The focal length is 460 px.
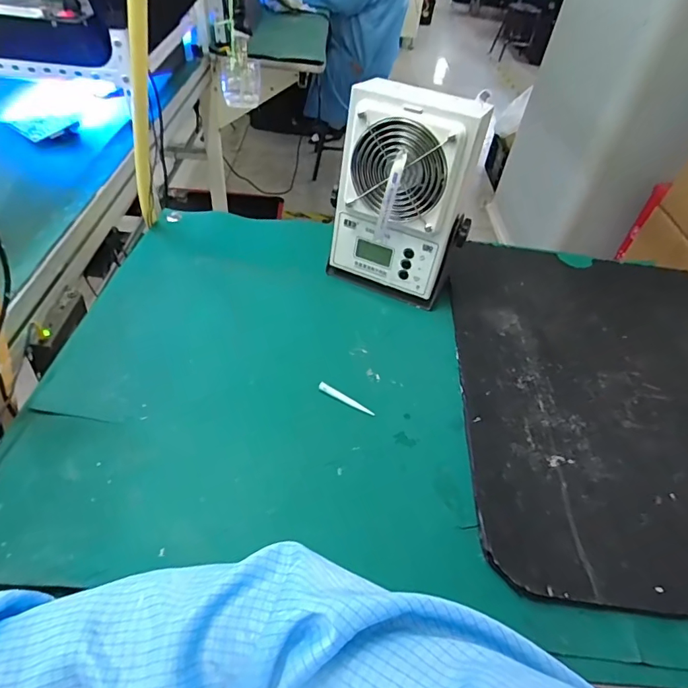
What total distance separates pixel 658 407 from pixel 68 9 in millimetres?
1026

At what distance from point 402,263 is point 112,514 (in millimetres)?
430

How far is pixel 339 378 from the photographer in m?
0.53

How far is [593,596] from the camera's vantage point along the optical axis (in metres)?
0.39

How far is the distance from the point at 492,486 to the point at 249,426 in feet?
0.82

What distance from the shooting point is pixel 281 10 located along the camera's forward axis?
5.153 ft

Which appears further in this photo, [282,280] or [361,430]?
[282,280]

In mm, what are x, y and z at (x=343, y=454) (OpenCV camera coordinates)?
(-1, 112, 466)

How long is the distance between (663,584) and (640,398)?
8.86 inches

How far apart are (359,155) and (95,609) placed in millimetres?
492

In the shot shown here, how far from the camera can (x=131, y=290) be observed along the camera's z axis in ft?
1.96

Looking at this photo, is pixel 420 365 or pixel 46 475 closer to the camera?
pixel 46 475

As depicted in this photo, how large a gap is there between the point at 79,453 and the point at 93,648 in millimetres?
248

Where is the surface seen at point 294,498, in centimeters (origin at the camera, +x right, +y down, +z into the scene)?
(-4.6, 14.3, 42.5)

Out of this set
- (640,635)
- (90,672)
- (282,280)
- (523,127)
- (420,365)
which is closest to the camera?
(90,672)

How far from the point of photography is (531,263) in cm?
69.7

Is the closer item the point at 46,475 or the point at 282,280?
the point at 46,475

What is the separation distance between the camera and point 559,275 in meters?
0.69

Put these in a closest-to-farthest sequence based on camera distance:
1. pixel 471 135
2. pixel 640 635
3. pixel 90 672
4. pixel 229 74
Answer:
pixel 90 672 → pixel 640 635 → pixel 471 135 → pixel 229 74

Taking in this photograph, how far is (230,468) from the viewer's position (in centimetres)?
44.1

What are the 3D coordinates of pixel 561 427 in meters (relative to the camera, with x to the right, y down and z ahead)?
(0.241, 0.092, 0.509)

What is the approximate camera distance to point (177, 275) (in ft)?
2.09

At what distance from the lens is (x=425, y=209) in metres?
0.54
